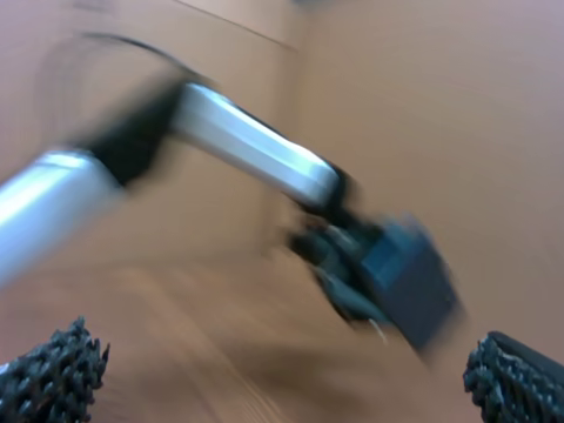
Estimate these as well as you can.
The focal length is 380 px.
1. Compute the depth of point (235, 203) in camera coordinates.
113.5cm.
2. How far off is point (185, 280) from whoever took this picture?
94.0cm.
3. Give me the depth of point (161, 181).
101.5cm.
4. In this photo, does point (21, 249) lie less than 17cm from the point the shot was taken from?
No.
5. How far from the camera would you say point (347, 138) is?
93.8cm.
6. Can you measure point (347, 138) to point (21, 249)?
74.9cm.
